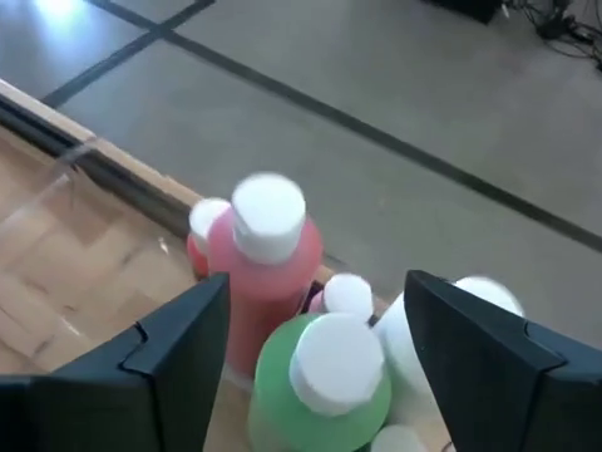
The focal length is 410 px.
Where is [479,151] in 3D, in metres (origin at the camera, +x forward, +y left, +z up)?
(1.661, -0.722, 0.302)

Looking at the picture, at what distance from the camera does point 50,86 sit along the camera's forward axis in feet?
5.157

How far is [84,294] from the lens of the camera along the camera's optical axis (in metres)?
0.289

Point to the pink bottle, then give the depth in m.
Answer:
[264,256], 0.155 m

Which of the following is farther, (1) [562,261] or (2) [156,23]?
(2) [156,23]

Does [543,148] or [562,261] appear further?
[543,148]

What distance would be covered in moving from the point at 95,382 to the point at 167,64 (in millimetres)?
1892

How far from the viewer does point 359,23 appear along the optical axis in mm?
2066

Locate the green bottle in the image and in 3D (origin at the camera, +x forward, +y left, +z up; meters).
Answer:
(316, 376), at (0.119, -0.004, -0.044)

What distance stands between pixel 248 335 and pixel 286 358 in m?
0.056

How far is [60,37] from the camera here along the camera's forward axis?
173.6cm

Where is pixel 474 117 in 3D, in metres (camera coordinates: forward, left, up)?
(1.777, -0.752, 0.471)

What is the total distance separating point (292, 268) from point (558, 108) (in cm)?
215.8

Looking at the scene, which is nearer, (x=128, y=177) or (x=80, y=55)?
(x=128, y=177)

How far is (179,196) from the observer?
0.328 metres

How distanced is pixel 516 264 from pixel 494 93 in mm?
906

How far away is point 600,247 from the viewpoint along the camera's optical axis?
4.811 feet

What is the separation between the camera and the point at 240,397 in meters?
0.266

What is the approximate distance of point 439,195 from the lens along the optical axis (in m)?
1.506
